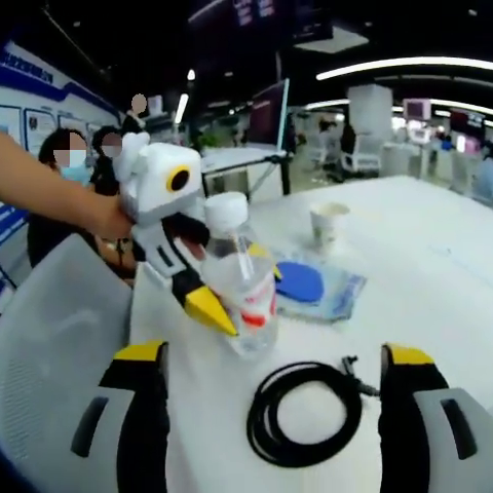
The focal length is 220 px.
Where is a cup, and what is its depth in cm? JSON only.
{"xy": [324, 233], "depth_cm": 36.5}
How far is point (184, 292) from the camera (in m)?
0.160
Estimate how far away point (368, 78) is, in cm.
386.4
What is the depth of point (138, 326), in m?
0.270
